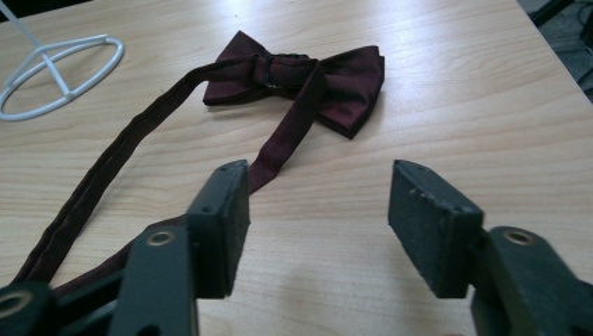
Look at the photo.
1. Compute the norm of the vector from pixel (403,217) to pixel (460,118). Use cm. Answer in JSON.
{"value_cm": 9.3}
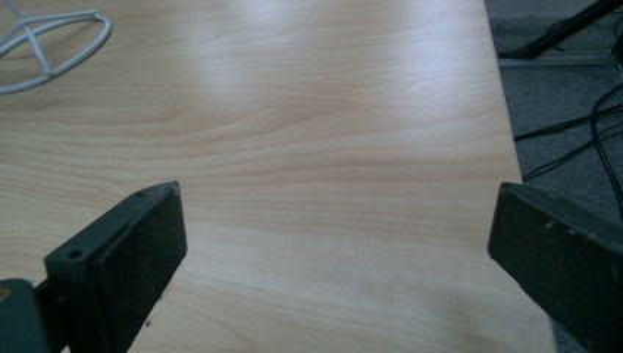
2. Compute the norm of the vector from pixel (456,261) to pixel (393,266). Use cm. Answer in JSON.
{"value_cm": 2.5}
